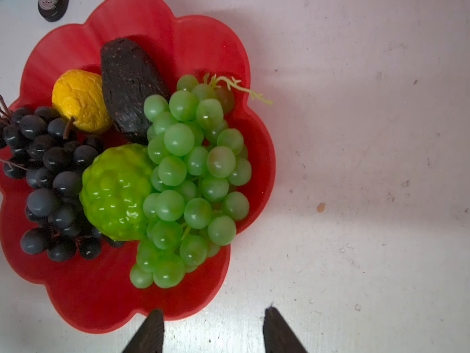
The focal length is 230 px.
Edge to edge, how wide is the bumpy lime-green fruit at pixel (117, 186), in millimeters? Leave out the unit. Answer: 46
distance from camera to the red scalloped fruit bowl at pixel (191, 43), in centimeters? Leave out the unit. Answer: 18.3
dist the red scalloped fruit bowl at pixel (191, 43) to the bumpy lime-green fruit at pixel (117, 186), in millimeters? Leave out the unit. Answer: 121
